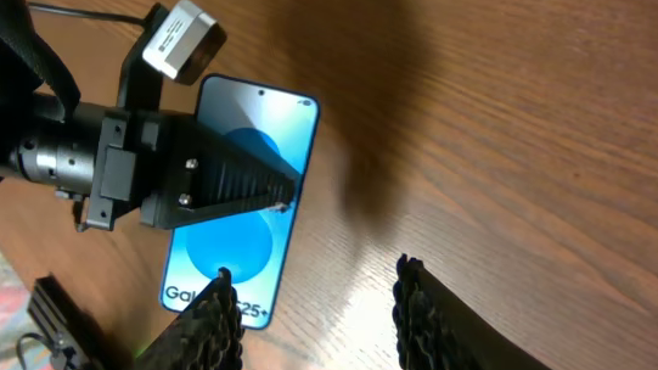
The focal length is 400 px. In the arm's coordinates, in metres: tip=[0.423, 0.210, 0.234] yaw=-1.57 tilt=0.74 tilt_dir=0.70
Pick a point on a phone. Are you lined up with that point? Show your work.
Phone: pixel (262, 116)
Spot straight below the gripper: (464, 234)
Gap right in the picture ≈ -0.093 m
Gap up in the picture ≈ 0.076 m
Picture right, in the arm's axes = (cos(yaw), sin(yaw)) = (cos(-1.57), sin(-1.57)) = (0.001, -1.000)
Picture up, in the arm's axes = (-sin(yaw), cos(yaw)) = (1.000, 0.001)
Move = gap right * picture right + gap up * picture up = -0.093 * (0.001, -1.000) + 0.076 * (1.000, 0.001) = (0.076, 0.093) m
New position = tip + move = (0.423, 0.210) + (0.076, 0.093) = (0.499, 0.303) m
Length of the move = sqrt(0.076^2 + 0.093^2) = 0.120 m
Lined up (within 0.02 m)? 0.120 >= 0.02, so no
